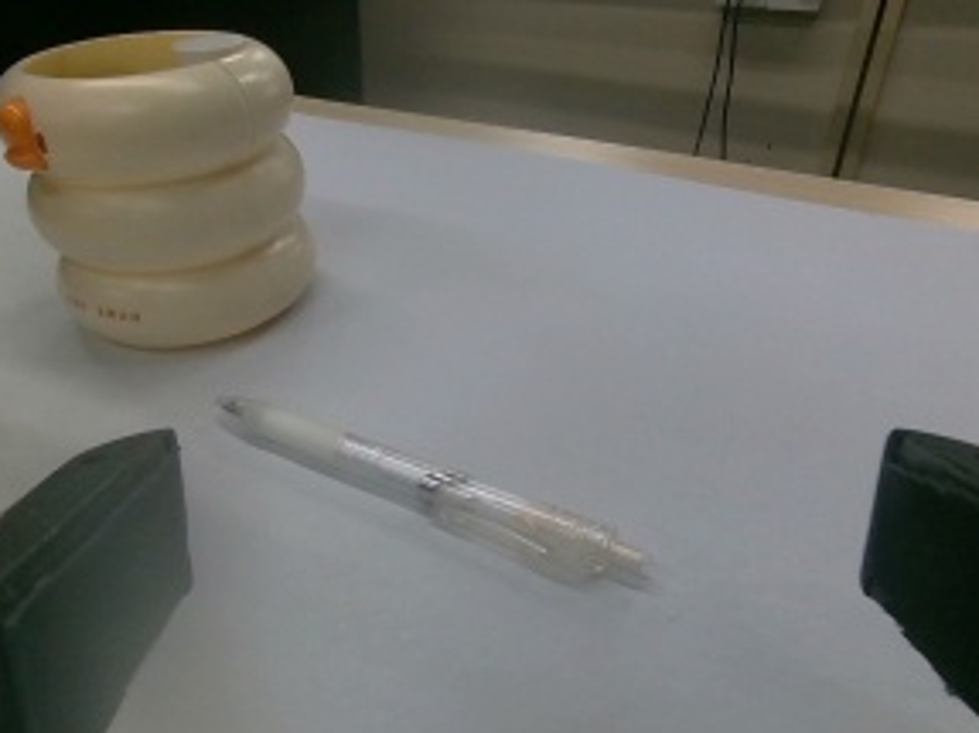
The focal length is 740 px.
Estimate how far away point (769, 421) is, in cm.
23.7
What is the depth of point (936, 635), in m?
0.08
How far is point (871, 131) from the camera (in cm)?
131.3
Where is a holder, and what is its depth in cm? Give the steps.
Pixel: (168, 189)
Edges: (29, 207), (302, 171)
Size in the image = √((302 - 29)² + (207 - 171)²) = 275 px
True size ≈ 9.5 cm
Distance from the camera = focal length × true size / size in the image = 740 × 9.5 / 275 = 25.6 cm
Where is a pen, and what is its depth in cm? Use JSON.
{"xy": [434, 492], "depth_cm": 20.9}
